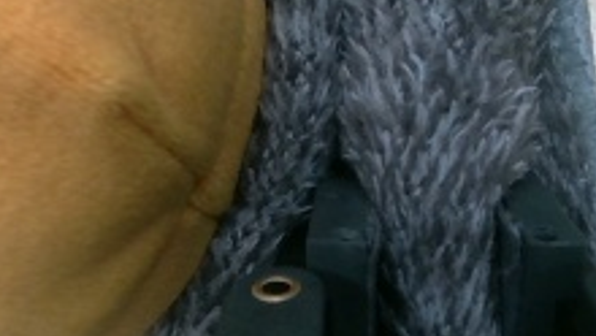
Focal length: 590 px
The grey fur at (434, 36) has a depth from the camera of 8.0 centimetres.
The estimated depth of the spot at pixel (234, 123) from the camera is 8.2 centimetres.
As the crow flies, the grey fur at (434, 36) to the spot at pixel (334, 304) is 3.9 centimetres.
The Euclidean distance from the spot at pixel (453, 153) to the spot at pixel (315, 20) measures 2.8 centimetres.
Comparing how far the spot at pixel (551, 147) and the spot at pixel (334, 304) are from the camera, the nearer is the spot at pixel (334, 304).
